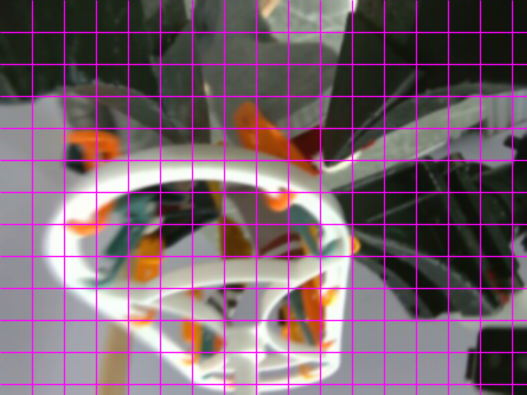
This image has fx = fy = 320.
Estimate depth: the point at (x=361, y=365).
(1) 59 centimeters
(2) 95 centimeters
(1) 59 centimeters
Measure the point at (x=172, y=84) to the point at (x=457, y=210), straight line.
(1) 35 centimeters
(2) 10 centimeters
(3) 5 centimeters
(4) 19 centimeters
(4) 19 centimeters
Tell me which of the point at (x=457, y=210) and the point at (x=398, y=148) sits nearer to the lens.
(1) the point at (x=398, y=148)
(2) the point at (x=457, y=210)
(2) the point at (x=457, y=210)
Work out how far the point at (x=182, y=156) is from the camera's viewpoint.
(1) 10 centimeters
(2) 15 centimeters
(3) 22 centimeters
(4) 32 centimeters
(1) 10 centimeters
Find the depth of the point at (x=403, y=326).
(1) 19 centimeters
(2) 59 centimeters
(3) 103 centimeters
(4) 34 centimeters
(2) 59 centimeters
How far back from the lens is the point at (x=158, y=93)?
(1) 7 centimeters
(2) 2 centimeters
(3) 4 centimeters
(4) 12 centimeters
(1) 7 centimeters
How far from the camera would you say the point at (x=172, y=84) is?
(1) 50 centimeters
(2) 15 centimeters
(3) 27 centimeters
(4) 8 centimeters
(4) 8 centimeters
